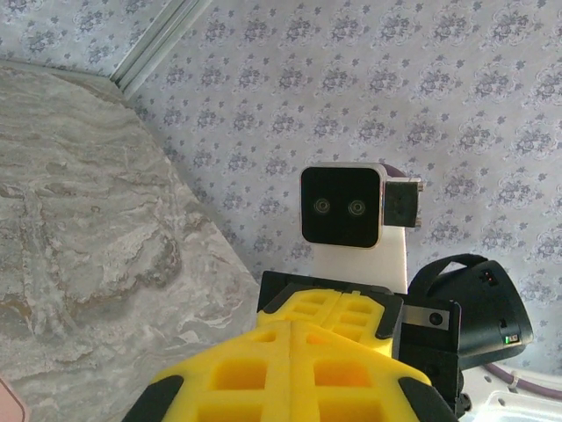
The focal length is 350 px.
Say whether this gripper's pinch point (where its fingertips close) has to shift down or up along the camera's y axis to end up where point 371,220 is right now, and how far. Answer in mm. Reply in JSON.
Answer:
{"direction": "up", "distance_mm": 30}

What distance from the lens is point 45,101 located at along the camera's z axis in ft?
1.774

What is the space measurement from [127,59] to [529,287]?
0.903m

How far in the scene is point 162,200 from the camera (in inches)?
25.12

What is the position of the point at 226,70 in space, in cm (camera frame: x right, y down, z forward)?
(-10.6, -28.4, 69.7)

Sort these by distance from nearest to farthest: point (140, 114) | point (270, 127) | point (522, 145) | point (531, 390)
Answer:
point (531, 390) → point (522, 145) → point (270, 127) → point (140, 114)

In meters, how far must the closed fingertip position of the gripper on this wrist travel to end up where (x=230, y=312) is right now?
0.546

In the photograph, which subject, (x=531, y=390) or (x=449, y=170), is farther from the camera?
(x=449, y=170)

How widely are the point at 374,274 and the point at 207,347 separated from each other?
43.1 cm

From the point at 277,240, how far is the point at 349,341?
2.137 ft

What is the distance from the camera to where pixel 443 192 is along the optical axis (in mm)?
616

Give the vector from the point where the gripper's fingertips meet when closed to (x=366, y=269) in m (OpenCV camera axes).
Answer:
(0.041, -0.006, 0.074)

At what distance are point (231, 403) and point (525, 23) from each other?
701 mm

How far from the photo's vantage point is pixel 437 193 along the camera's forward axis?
0.619 metres

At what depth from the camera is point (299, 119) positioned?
67.0cm

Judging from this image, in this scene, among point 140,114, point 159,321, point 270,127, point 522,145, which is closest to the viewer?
point 159,321

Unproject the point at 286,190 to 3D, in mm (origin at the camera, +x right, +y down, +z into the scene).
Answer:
(15, -42, 701)

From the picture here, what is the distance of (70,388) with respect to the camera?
35.7 cm

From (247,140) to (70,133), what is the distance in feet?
1.033

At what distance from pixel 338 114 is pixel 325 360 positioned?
24.47 inches

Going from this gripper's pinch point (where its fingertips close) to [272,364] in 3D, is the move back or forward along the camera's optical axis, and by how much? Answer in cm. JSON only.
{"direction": "back", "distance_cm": 2.5}

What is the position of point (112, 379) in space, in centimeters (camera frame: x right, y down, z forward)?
(-19.3, 19.4, 39.5)

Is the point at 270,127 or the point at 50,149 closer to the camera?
the point at 50,149

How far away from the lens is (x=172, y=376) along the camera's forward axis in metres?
0.064

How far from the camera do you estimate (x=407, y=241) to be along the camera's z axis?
0.651 meters

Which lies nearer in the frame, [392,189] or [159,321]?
[392,189]

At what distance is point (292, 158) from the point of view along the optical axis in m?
0.686
